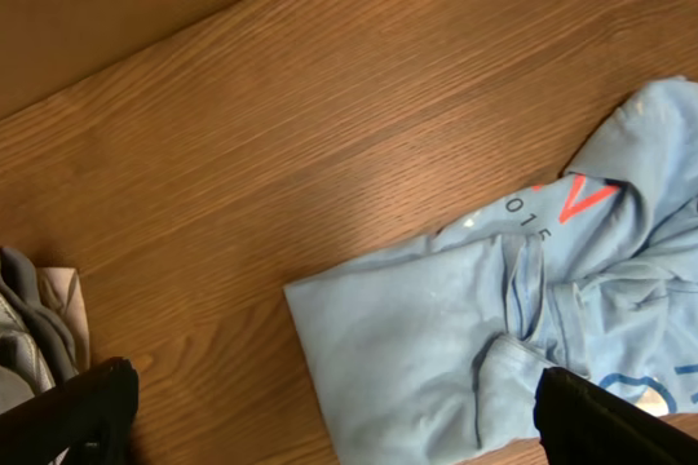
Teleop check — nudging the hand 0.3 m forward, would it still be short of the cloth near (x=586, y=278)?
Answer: No.
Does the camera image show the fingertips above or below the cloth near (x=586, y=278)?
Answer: Below.
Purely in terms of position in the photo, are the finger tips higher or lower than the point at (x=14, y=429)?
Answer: Higher.
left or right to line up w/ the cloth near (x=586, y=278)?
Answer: Right.
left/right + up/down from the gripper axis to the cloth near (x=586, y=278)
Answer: Right by 0.199 m; down by 0.107 m.
